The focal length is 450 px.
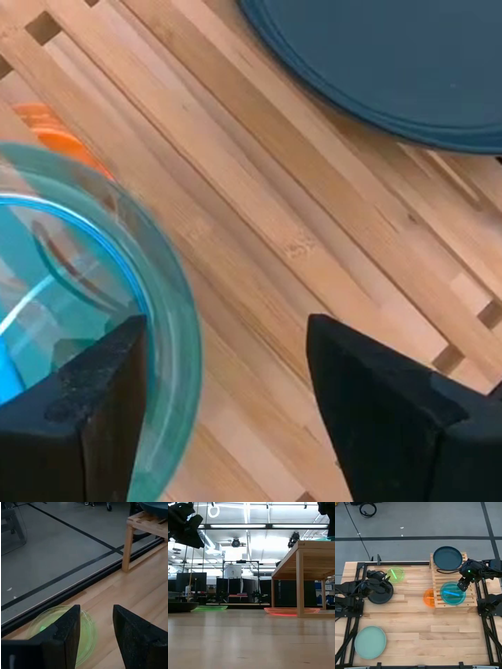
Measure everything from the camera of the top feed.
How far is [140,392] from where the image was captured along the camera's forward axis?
8.9 cm

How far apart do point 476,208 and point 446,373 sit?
6.9 centimetres

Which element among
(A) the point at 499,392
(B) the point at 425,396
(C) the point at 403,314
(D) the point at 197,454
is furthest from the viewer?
(A) the point at 499,392

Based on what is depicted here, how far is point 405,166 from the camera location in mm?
199

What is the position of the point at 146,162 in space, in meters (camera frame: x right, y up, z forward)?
(-0.043, 0.036, 0.182)

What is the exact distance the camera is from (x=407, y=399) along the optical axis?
70 mm

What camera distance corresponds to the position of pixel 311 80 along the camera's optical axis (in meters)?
0.17

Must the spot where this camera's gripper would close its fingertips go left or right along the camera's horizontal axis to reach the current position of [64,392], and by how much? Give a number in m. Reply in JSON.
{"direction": "left", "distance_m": 0.023}

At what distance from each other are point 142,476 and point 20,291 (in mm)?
83

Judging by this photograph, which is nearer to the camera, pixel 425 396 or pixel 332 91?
pixel 425 396

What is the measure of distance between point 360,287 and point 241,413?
0.07 metres

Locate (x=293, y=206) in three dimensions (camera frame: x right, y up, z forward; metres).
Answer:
(0.017, 0.018, 0.189)

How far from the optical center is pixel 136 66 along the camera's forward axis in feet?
0.61

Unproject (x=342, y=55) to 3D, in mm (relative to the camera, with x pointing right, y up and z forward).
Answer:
(36, 78, 187)

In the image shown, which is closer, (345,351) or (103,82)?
(345,351)

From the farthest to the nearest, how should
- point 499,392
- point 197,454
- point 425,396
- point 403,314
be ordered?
point 499,392
point 403,314
point 197,454
point 425,396

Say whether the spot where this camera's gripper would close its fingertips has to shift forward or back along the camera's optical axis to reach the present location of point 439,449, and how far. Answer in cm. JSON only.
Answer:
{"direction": "back", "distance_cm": 4.6}

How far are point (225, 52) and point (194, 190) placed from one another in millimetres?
63

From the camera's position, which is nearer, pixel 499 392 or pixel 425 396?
pixel 425 396

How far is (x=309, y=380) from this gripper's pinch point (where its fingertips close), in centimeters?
8.0

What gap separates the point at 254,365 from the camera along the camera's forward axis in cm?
17.7

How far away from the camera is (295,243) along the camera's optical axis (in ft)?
0.61

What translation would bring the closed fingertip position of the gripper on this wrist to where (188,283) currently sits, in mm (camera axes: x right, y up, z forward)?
(-20, 7, 67)

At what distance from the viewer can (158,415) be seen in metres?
0.16

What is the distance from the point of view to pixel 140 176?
180 millimetres

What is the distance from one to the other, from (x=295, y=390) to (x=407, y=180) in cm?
9.7

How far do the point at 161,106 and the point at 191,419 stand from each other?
125 mm
